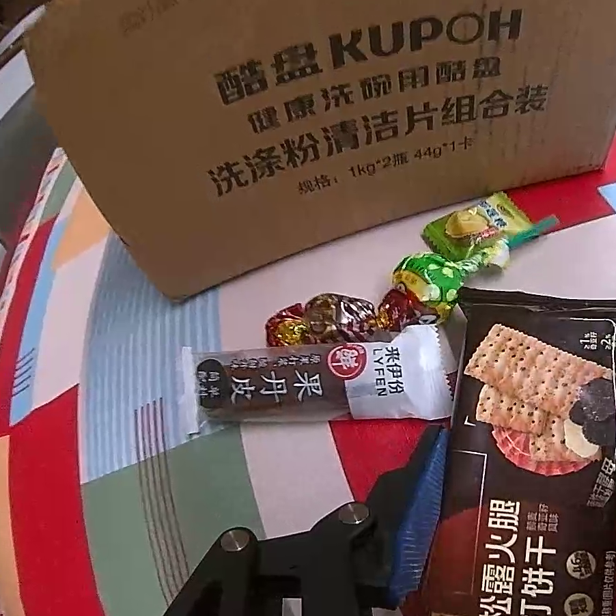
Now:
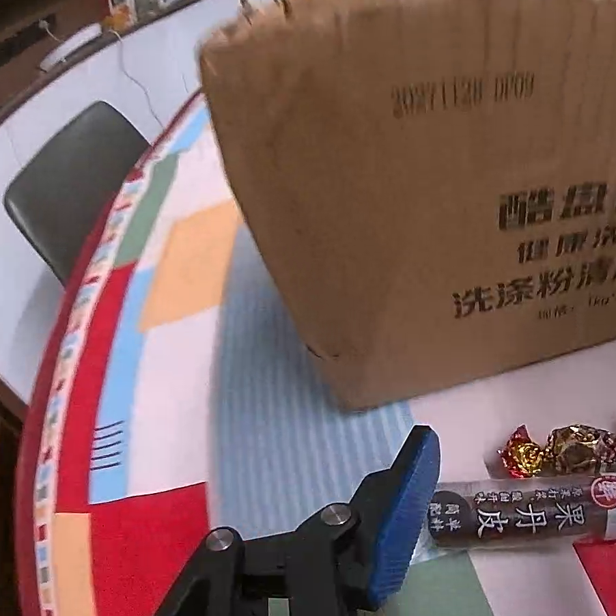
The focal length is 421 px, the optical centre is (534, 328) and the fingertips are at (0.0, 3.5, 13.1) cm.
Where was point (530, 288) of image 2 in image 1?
[278, 158]
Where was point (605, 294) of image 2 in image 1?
[367, 161]
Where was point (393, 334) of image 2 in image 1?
[169, 217]
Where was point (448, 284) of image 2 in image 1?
[202, 163]
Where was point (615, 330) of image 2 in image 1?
[411, 205]
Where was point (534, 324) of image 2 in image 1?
[302, 198]
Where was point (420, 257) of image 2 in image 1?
[170, 142]
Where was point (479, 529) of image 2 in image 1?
[232, 396]
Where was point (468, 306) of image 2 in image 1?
[226, 183]
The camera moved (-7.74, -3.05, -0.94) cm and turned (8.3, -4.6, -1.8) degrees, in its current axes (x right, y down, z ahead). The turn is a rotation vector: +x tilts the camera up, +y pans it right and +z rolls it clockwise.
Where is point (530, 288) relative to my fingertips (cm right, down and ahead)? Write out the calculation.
In image 1: (278, 158)
Lens distortion: too large to triangulate
Depth ≈ 14.3 cm
Right of the camera = (x − centre x) × depth / focal length = (530 − 534) × 14.3 / 421 = -0.1 cm
Down from the camera = (y − centre y) × depth / focal length = (288 − 328) × 14.3 / 421 = -1.4 cm
From the fingertips = (right, down, depth) − fingertips = (-0.1, -1.4, 14.3) − (0.0, 3.5, 13.1) = (-0.1, -4.9, 1.2) cm
Would the fingertips close on that exact spot? no
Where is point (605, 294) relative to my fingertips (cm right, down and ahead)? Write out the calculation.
In image 1: (367, 161)
Lens distortion: too large to triangulate
Depth ≈ 16.3 cm
Right of the camera = (x − centre x) × depth / focal length = (605 − 534) × 16.3 / 421 = 2.7 cm
Down from the camera = (y − centre y) × depth / focal length = (294 − 328) × 16.3 / 421 = -1.3 cm
From the fingertips = (right, down, depth) − fingertips = (2.7, -1.3, 16.3) − (0.0, 3.5, 13.1) = (2.7, -4.8, 3.2) cm
Would the fingertips close on that exact spot? no
